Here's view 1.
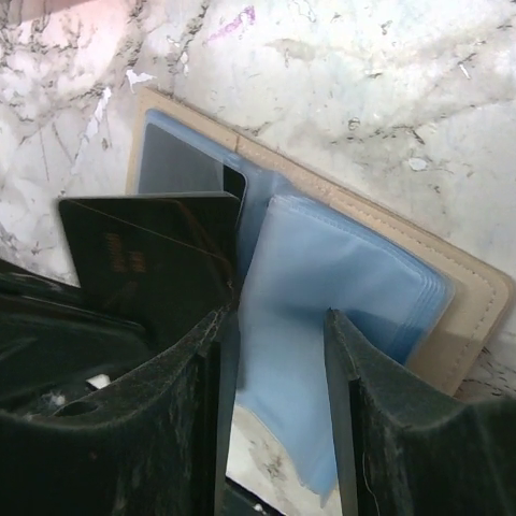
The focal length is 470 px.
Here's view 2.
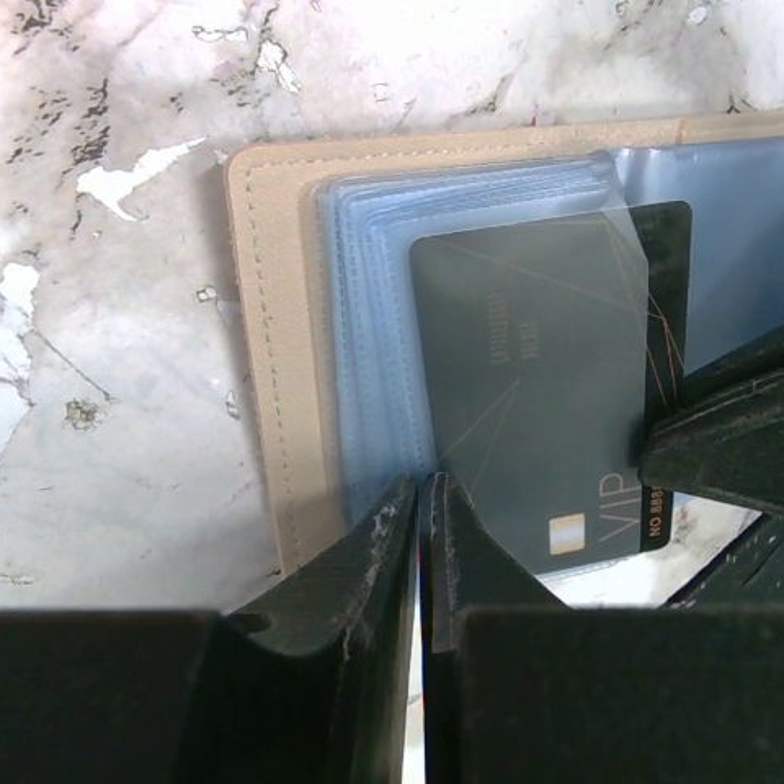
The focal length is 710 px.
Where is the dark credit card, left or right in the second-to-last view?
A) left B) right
A
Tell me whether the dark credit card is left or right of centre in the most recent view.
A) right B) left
A
